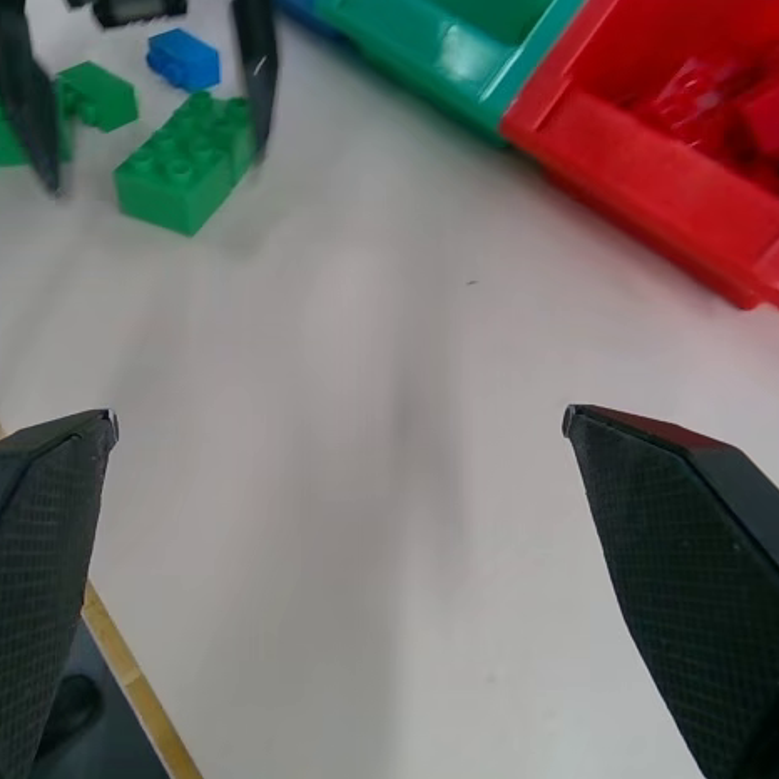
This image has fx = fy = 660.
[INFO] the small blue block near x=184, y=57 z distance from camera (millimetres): 298
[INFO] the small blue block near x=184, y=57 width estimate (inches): 1
